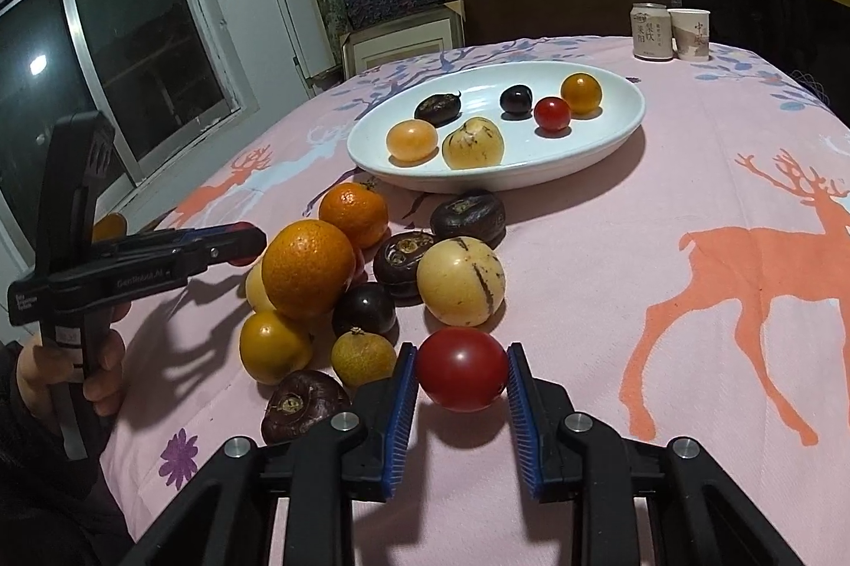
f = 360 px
1. If I stand where the camera is, which way do I move my hand to go from the paper cup to the striped pale fruit at <462, 282>, left or right?
left
2. If you pan a magnifier downward starting at the photo's top edge, which of the striped pale fruit at <462, 282> or the paper cup does it pass over first?
the paper cup
3. If every pixel's x is replaced by image width minus x, does the round orange at <308, 263> then sit to the right or left of the striped pale fruit at <462, 282>?
right
4. If the paper cup is ranked as more distant from the camera than the round orange at <308, 263>, is that ranking wrong or correct?
correct
5. Does the paper cup miss out on being the less distant of it and the round orange at <308, 263> from the lens?
yes
